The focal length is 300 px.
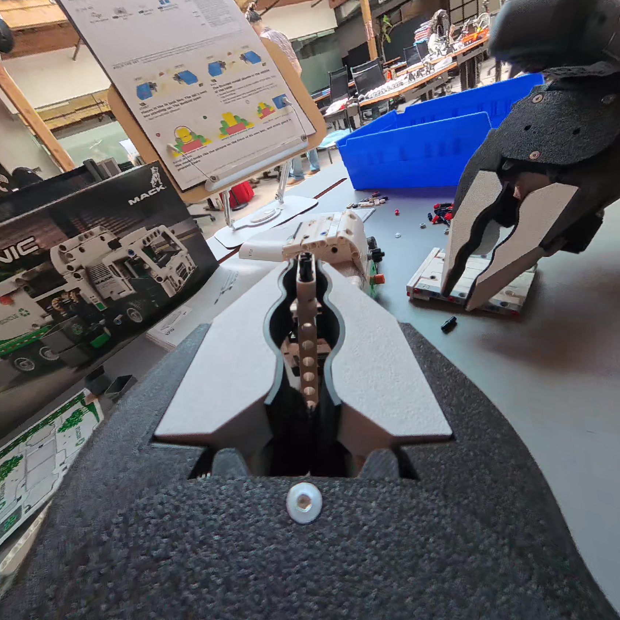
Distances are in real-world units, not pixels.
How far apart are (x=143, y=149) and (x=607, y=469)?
2.080 feet

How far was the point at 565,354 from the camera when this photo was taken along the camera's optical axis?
20.4 centimetres

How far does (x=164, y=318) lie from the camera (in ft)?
1.43

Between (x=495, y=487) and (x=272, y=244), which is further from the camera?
(x=272, y=244)

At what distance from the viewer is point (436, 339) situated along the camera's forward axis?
0.823 feet

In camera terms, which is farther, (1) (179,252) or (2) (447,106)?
(2) (447,106)

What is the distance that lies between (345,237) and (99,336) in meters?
0.36

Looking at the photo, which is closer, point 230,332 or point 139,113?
point 230,332

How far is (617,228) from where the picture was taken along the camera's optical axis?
0.914 feet

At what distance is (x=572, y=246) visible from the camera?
0.679ft

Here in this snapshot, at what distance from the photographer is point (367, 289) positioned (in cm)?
25.9

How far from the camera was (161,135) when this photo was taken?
48.1cm

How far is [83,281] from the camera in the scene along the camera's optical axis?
1.203 ft

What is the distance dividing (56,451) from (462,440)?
375 millimetres

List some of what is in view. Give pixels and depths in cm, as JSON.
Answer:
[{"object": "sticker sheet", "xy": [29, 467], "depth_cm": 28.5}, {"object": "stand", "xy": [193, 72], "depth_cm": 50.3}, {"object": "blue bin", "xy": [425, 151], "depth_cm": 46.6}]

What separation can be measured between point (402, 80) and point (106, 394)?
12.845ft

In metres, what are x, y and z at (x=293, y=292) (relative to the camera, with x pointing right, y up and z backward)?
(-0.007, 0.008, -0.122)

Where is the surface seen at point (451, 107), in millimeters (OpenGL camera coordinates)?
(288, 414, -580)
